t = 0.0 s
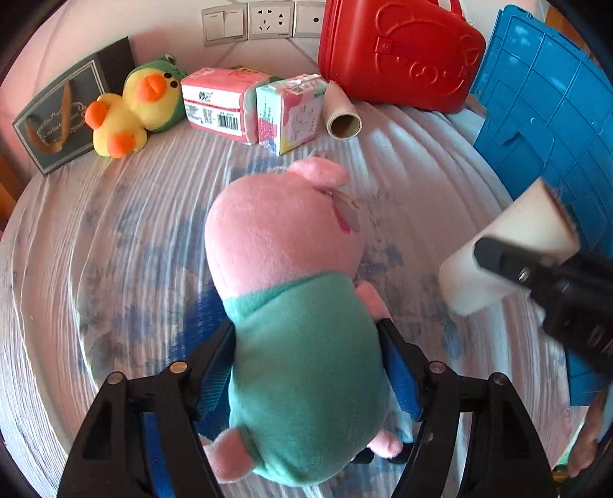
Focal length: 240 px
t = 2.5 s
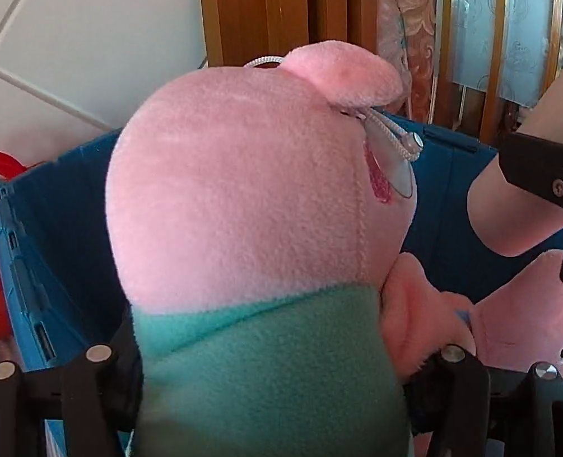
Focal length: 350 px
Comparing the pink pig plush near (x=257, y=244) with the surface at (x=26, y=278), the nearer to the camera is the pink pig plush near (x=257, y=244).
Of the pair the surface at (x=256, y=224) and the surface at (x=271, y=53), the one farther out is the surface at (x=271, y=53).
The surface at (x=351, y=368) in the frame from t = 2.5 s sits 0.07 m from the camera.
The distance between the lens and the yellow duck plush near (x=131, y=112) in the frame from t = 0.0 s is 0.21 m.
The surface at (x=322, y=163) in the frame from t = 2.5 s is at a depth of 0.07 m.
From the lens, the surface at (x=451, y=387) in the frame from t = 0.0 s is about 0.06 m away.
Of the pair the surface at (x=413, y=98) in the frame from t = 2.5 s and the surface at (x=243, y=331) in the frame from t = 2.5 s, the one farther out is the surface at (x=413, y=98) in the frame from t = 2.5 s.
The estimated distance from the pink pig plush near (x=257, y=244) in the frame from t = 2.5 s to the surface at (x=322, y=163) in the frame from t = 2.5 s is 0.02 m.
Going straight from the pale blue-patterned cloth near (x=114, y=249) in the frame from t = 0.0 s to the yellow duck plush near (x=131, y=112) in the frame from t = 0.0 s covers 0.20 m.
